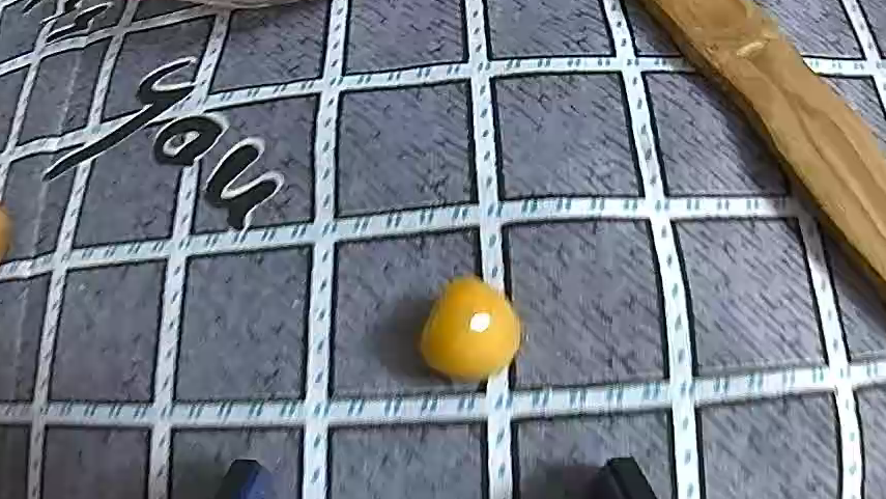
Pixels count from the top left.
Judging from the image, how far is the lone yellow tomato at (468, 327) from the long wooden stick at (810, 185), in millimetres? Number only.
88
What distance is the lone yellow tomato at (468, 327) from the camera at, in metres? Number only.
0.123
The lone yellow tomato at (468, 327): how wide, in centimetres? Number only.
2.0
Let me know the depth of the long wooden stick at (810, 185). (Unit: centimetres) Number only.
12.9
